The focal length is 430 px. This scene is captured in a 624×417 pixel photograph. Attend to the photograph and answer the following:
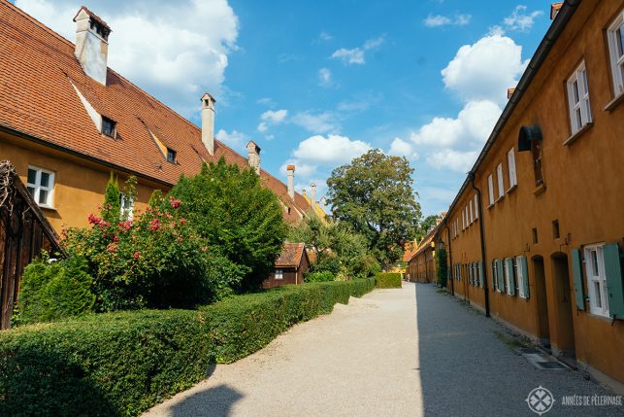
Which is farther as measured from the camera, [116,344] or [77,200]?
[77,200]

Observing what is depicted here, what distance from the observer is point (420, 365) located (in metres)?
8.87

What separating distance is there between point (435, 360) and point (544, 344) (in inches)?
123

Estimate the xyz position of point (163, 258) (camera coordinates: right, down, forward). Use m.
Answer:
(-3.07, 1.02, 8.86)

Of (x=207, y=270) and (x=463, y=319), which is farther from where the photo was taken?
(x=463, y=319)

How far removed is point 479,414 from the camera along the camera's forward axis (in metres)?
5.80

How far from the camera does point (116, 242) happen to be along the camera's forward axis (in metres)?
9.09

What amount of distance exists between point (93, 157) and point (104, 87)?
7.10m

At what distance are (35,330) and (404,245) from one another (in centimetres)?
4640

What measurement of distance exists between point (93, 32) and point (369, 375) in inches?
757

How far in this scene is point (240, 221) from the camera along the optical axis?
13625mm

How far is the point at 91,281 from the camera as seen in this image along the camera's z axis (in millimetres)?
8820

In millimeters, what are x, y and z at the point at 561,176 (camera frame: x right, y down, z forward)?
(4840, -622, 8320)

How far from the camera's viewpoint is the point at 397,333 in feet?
44.3

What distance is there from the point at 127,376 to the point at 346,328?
34.2 feet

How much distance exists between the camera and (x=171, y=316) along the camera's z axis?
6.86m

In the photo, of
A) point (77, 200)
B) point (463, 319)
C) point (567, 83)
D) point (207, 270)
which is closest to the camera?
point (567, 83)

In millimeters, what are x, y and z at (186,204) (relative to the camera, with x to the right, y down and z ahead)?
(-3935, -122, 13477)

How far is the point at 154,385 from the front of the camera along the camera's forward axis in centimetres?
621

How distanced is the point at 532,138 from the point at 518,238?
338 cm

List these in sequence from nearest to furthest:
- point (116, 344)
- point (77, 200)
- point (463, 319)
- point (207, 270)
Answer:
point (116, 344), point (207, 270), point (77, 200), point (463, 319)

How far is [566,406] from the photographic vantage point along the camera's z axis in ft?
19.9

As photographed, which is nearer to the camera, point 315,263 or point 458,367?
point 458,367
